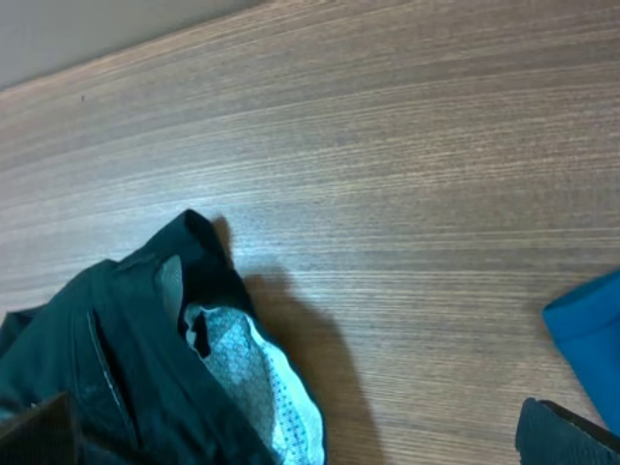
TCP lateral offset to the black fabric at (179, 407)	Left by 7.7 cm.
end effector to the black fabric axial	13.5 cm.
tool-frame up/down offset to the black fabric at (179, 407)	Down by 12.5 cm.
